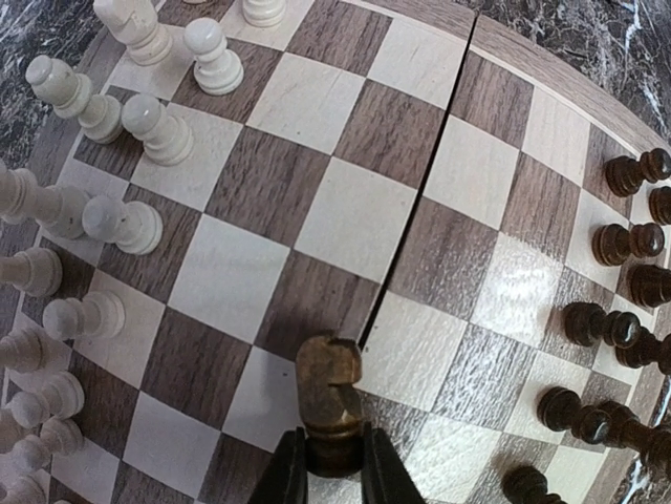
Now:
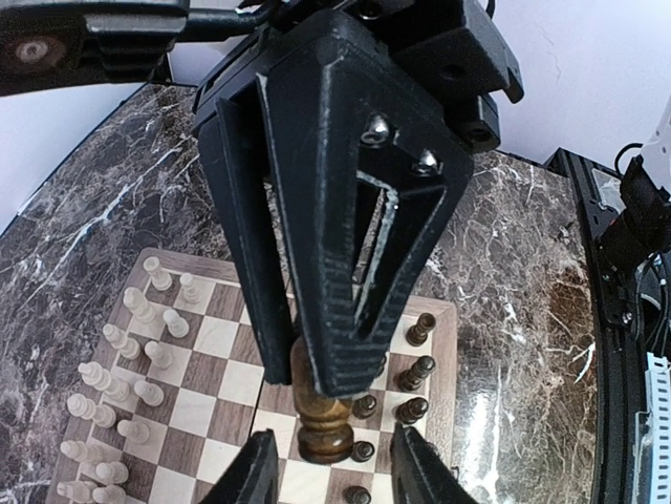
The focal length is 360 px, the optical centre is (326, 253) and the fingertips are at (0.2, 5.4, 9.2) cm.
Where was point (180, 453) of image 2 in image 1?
[191, 373]
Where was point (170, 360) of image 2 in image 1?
[187, 145]
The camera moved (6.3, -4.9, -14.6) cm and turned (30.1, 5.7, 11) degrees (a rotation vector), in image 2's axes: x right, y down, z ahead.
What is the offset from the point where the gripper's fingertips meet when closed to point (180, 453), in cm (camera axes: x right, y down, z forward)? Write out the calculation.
Same point in image 1: (191, 373)
Lens distortion: too large to triangulate
Estimated depth ≈ 21.0 cm
Right of the camera ≈ -10.1 cm
Down from the camera ≈ 13.8 cm
Offset = (right, down, depth) - fingertips = (-10.1, 13.8, 21.0) - (0.2, 5.4, 9.2) = (-10.3, 8.4, 11.8) cm
Would closing now pinch that exact spot? no
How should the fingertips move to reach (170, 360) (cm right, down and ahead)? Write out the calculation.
Same point in image 1: (187, 145)
Lens distortion: too large to triangulate
Estimated depth ≈ 24.5 cm
Right of the camera ≈ -11.7 cm
Down from the camera ≈ 8.0 cm
Offset = (right, down, depth) - fingertips = (-11.7, 8.0, 24.5) - (0.2, 5.4, 9.2) = (-11.9, 2.6, 15.3) cm
Would closing now pinch that exact spot? no
